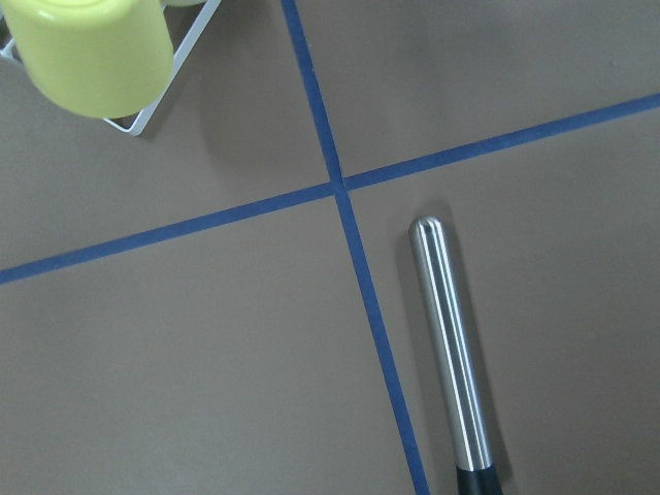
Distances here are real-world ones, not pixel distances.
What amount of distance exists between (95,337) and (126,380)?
0.04m

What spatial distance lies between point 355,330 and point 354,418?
63mm

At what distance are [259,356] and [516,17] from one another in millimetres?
297

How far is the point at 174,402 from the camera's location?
34.3cm

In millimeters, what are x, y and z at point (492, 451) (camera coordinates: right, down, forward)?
(115, 142, 340)

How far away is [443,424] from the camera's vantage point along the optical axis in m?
0.34

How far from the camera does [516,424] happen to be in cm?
33.8

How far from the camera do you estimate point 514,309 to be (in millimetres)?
336

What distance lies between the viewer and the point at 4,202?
0.34 meters

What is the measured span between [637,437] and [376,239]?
23.2 cm

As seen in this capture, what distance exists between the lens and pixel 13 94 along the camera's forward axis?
33.9 cm

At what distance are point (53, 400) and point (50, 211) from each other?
5.35 inches

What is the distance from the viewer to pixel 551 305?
33.6cm

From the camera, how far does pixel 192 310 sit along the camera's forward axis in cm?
34.1

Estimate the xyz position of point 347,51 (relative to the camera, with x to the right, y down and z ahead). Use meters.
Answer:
(0.011, -0.139, 0.334)

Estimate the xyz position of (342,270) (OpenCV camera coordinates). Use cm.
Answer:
(0.9, 1.4, 33.8)

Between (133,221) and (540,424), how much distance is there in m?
0.32

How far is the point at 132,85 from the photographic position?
0.787 feet
